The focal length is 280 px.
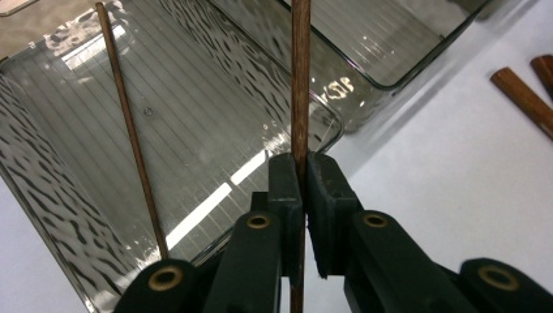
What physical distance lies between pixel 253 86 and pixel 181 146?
0.248 ft

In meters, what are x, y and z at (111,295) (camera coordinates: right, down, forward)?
(-0.084, 0.070, 0.142)

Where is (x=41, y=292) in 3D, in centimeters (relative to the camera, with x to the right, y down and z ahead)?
(-16.0, 9.3, 19.2)

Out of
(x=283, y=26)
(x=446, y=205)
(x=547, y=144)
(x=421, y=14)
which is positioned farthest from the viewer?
(x=421, y=14)

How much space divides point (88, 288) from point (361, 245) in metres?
0.131

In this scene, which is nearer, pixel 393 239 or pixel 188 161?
pixel 393 239

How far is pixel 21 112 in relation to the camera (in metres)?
0.221

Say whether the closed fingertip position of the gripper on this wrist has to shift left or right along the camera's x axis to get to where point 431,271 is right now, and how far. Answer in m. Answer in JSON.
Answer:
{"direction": "right", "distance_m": 0.020}

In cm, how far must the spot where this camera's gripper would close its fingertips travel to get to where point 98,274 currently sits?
11.9

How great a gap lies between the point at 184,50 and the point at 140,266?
7.32 inches

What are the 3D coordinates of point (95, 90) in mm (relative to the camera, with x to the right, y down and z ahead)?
(-156, -57, 243)

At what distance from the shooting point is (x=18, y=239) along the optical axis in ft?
0.667

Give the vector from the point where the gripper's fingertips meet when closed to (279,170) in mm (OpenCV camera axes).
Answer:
(-9, -3, -23)

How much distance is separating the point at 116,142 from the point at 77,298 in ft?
0.374

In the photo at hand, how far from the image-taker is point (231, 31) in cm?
19.0

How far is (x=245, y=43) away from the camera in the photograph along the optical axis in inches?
7.29

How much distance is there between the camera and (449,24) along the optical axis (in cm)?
28.0

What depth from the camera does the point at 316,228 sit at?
0.084 metres

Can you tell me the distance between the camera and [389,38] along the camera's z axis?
0.898 feet

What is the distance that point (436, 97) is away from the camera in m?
0.257

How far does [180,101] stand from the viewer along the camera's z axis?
243 millimetres

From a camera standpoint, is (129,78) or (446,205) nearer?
(446,205)

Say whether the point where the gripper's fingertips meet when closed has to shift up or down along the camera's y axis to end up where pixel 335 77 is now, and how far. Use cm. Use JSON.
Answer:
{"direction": "up", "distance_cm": 6.2}

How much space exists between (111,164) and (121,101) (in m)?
0.054

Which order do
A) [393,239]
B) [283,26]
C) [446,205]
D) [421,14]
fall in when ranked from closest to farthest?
[393,239] < [283,26] < [446,205] < [421,14]

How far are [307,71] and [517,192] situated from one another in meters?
0.244
